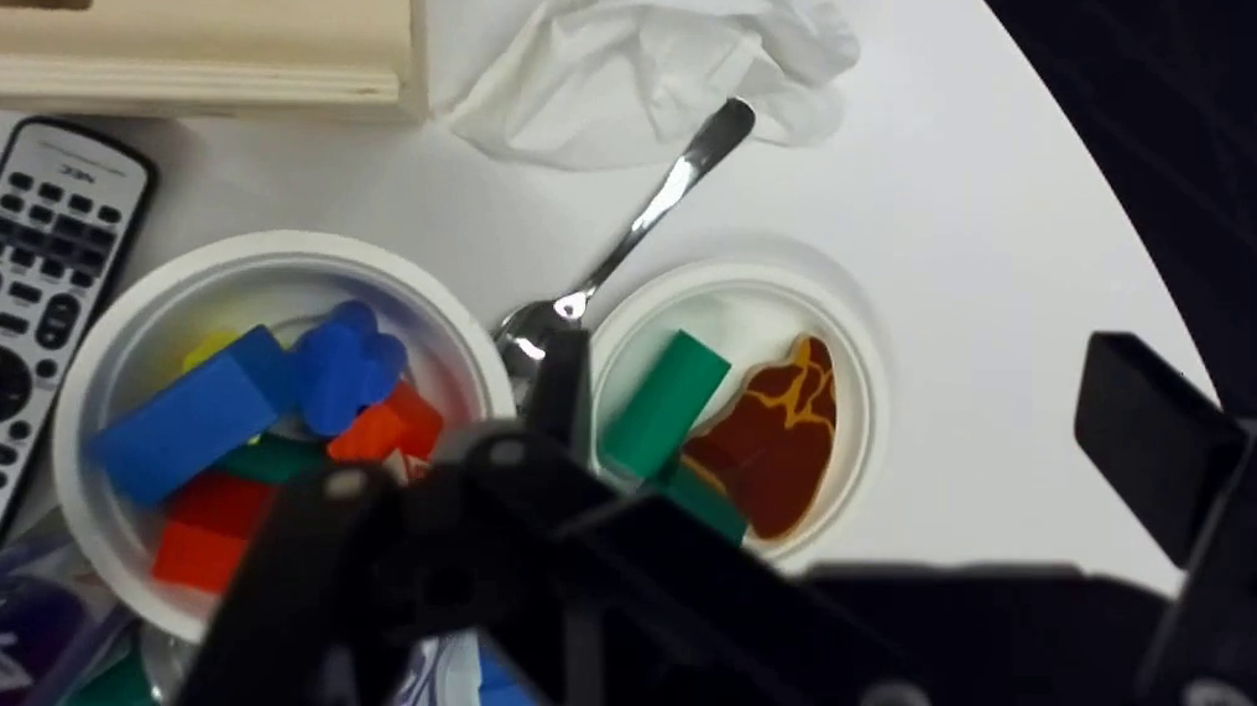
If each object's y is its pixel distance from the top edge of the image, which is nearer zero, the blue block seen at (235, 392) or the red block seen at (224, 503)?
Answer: the blue block
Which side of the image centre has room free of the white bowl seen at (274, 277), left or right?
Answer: right
